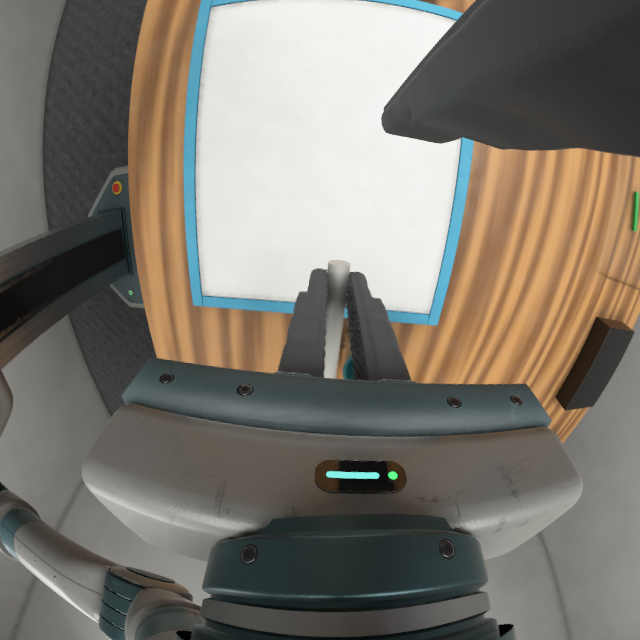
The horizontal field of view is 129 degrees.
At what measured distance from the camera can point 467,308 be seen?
40.9cm

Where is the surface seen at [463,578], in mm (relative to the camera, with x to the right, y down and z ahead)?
(23, 41, 28)

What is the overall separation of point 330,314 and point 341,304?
1.1cm

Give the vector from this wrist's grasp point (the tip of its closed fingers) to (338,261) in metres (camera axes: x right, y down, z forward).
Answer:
(0.001, -0.017, -0.006)

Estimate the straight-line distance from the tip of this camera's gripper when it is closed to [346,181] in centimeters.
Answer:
19.1

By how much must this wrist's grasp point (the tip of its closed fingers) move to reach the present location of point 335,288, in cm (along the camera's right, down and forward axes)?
(-0.2, 0.3, -0.8)

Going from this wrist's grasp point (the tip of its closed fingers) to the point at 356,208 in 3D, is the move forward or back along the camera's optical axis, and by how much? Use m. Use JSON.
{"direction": "forward", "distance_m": 0.135}

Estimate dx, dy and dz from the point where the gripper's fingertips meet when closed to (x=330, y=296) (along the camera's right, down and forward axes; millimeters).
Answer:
(-5, 8, -4)

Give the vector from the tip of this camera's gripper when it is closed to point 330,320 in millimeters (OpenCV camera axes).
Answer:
(-5, 26, 4)

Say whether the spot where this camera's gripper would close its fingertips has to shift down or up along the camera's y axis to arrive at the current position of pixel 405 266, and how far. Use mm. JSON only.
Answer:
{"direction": "up", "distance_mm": 48}

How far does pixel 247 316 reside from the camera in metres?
0.433

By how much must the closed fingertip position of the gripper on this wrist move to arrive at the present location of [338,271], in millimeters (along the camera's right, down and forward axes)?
(0, -8, -14)

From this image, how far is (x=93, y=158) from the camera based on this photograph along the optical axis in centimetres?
88.9

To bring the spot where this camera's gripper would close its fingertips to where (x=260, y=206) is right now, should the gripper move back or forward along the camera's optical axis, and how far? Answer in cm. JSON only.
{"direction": "forward", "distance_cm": 13.9}

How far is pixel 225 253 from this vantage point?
37.7 centimetres

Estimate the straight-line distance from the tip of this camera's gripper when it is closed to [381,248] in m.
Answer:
0.187

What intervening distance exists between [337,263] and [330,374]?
9.3cm

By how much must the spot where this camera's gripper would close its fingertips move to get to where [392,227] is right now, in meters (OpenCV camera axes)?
(0.082, -0.096, 0.144)

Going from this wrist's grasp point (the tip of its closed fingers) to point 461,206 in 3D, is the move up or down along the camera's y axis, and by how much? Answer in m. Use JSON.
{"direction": "up", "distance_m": 0.125}
